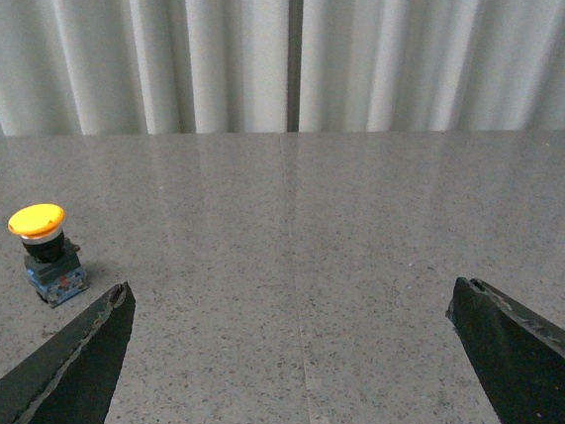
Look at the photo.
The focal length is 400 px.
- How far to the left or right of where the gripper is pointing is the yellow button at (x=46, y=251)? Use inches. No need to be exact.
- Left 6 inches
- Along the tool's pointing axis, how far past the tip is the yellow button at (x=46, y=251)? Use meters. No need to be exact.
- 0.16 meters
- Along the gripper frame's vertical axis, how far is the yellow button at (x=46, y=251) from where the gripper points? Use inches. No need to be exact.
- Down 4 inches
